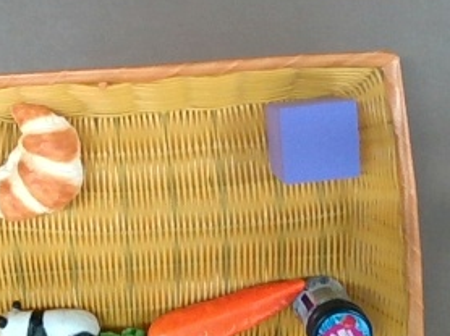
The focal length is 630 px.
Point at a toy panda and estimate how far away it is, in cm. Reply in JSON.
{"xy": [47, 333], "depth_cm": 53.0}
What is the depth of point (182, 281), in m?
0.557
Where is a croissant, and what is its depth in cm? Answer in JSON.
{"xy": [33, 165], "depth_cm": 50.3}
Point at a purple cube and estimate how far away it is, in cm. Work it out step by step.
Position in the image: (313, 142)
Endpoints: (267, 145), (359, 138)
Size in pixels = √((359 − 267)² + (145 − 138)²) = 92 px
True size ≈ 7.3 cm
Distance from the camera = focal length × true size ÷ size in pixels = 630 × 7.3 ÷ 92 = 50.0 cm
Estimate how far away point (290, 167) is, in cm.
48.7
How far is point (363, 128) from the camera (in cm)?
52.2
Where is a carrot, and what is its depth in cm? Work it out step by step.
Position in the image: (222, 317)
Endpoints: (220, 296), (236, 335)
Size in pixels = √((236 − 220)² + (335 − 296)²) = 42 px
True size ≈ 3.5 cm
Distance from the camera = focal length × true size ÷ size in pixels = 630 × 3.5 ÷ 42 = 52.5 cm
